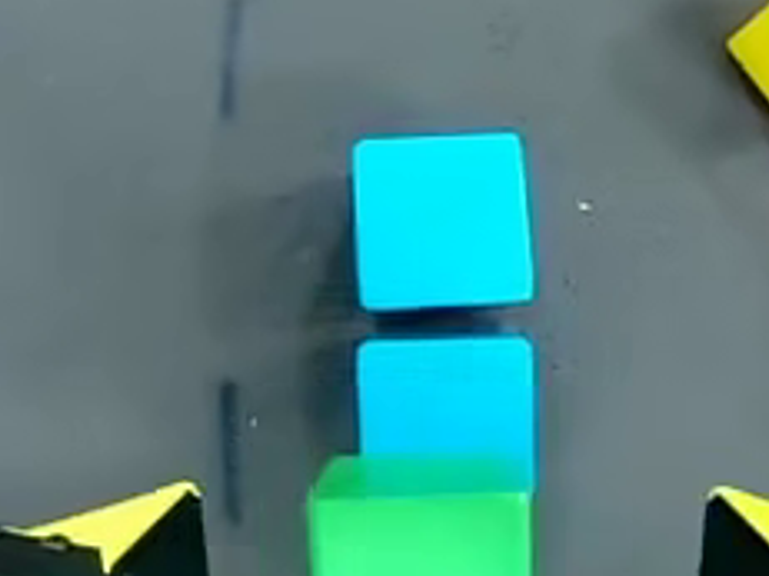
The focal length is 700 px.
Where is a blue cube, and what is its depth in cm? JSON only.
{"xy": [437, 201], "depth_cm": 12.1}
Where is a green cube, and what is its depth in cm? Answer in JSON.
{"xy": [414, 534], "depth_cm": 8.7}
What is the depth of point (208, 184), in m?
0.149
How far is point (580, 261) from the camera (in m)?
0.152
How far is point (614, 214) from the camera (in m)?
0.153
